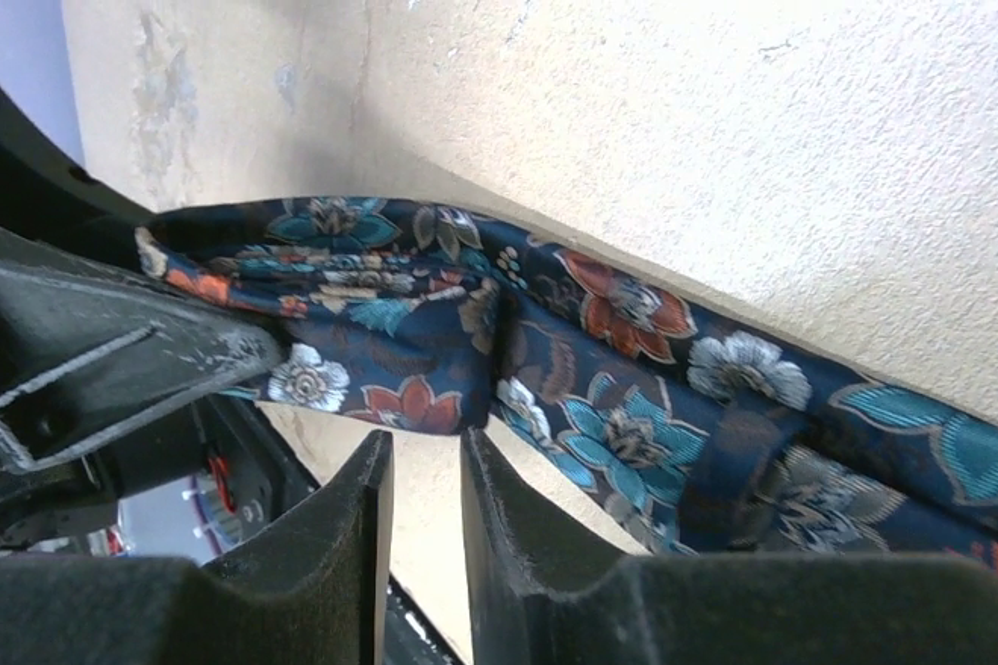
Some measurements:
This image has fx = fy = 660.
**Give the depth of the fabric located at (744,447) relative to the camera. (Unit: cm)**
12.4cm

**how much left or right till im lined up with the fabric
(Unit: cm)**
6.1cm right

